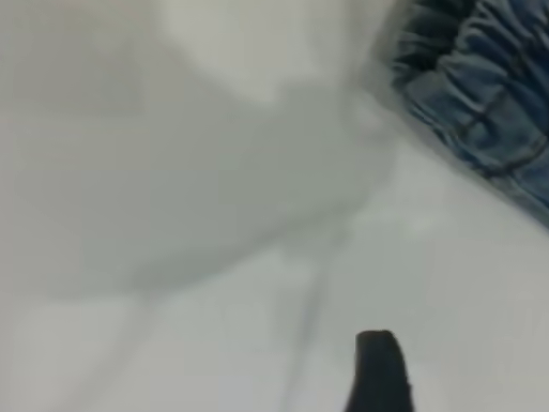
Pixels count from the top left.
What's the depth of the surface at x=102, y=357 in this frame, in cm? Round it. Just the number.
19
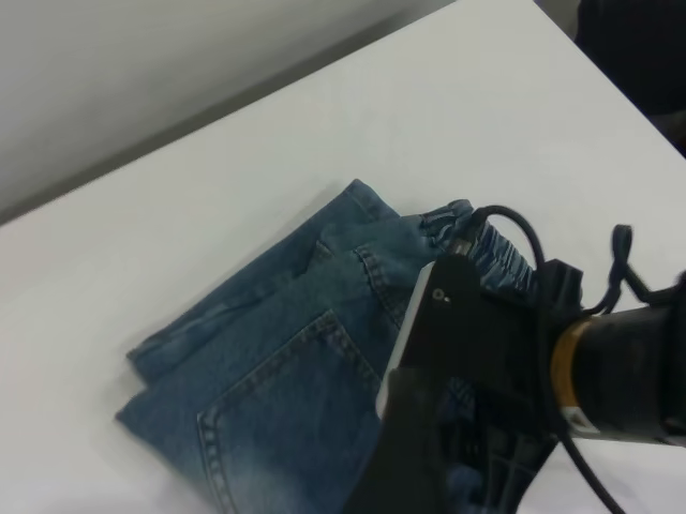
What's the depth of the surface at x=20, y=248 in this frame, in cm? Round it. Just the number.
41
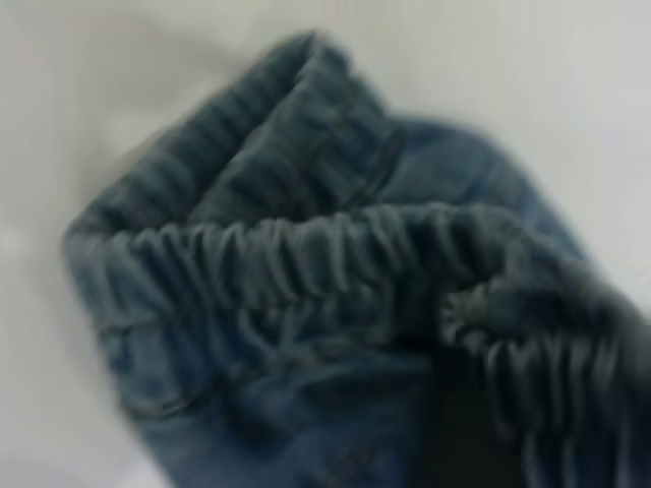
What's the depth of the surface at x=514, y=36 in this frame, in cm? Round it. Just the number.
23
